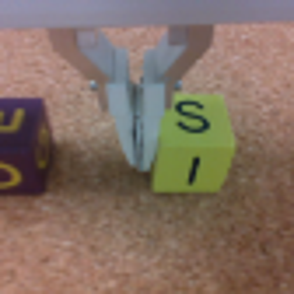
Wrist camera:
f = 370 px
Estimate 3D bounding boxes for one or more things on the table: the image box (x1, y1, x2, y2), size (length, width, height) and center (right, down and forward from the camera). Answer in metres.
- yellow-green letter cube: [150, 94, 234, 192], [0.034, 0.031, 0.040], [0.019, 0.001, 0.174] m

